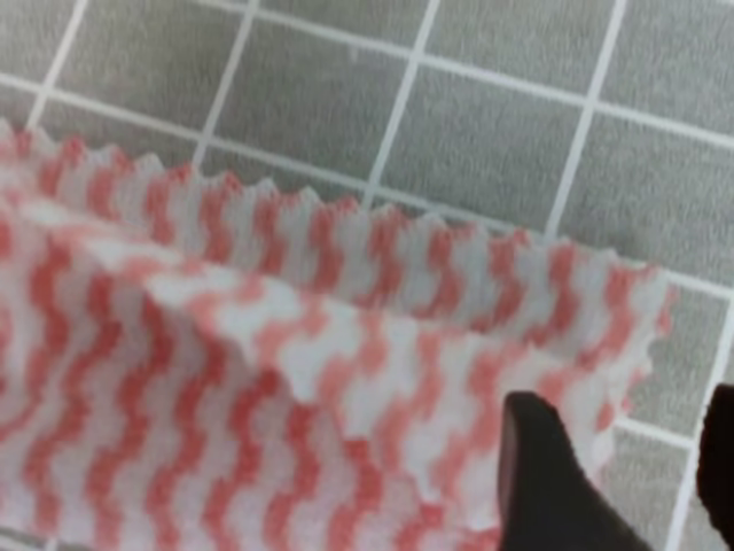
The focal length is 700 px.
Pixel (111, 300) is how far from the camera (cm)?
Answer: About 19 cm.
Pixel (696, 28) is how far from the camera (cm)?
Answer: About 21 cm.
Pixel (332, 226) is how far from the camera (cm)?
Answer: About 20 cm.
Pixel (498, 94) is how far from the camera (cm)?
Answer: About 21 cm.
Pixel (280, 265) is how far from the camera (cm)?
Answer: About 20 cm.
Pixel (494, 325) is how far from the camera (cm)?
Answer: About 19 cm.
